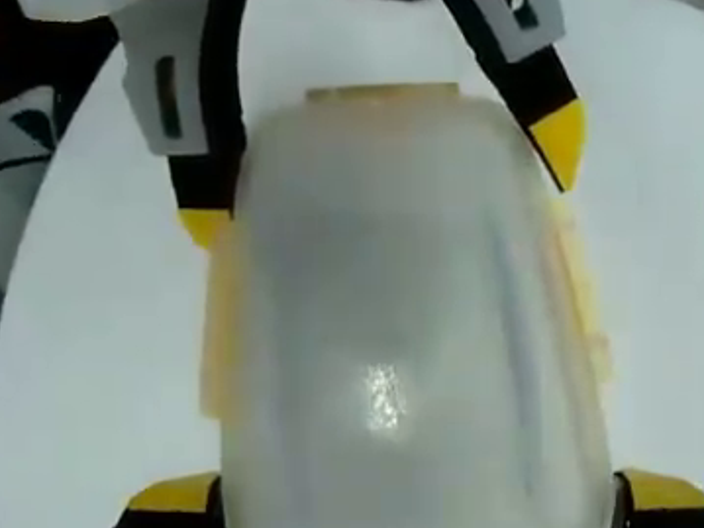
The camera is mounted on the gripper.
Relative to the camera, is point [553, 393] nearer than point [426, 120]? Return a boolean.
true
I'm trying to tell which is farther from the camera, point [589, 258] or point [365, 148].
point [589, 258]
Let me know the depth of point [630, 30].
around 30.4 cm
Quick one: depth of point [618, 450]?
around 14.8 cm
Under 10 cm from the camera, point [644, 30]? Return a boolean.
false
Could you tell me how far apart point [365, 148] and point [644, 30] really are?
around 38.3 cm
How far would I have to move to get from point [426, 120] to point [630, 30] in a straight line?
around 33.2 cm
Please compute the straight-line distance between point [589, 258] and point [618, 450].
around 10.2 cm
